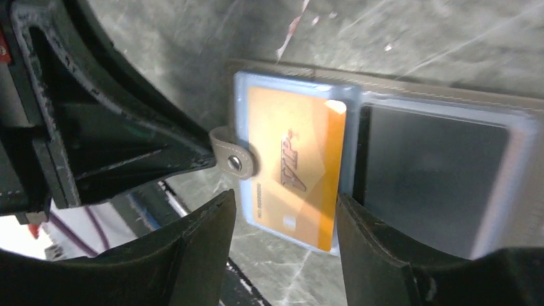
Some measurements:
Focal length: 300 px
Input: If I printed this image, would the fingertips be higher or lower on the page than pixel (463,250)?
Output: Higher
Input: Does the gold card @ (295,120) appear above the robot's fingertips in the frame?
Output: Yes
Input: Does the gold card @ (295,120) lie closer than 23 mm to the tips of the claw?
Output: No
